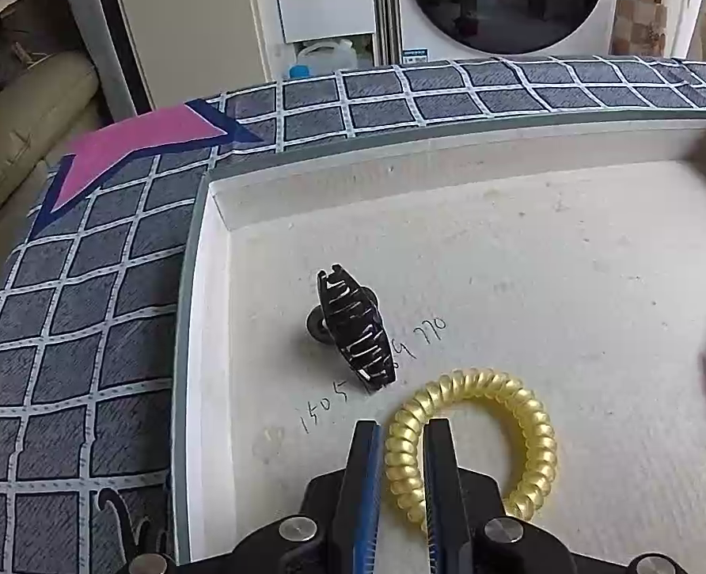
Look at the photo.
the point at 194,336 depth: 157 mm
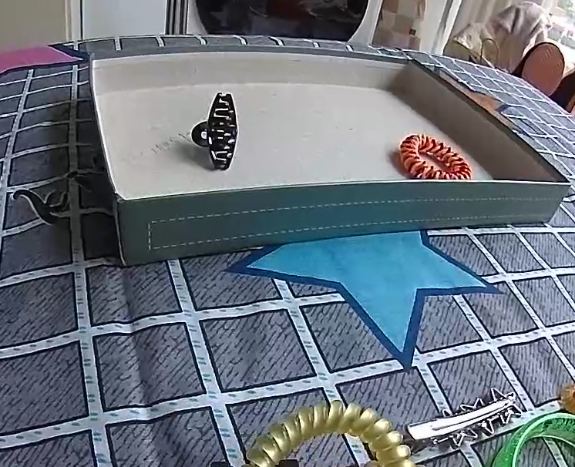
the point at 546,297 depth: 244 mm
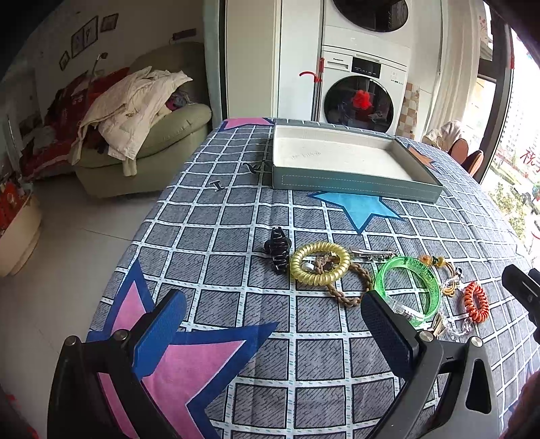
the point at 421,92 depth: 991 mm
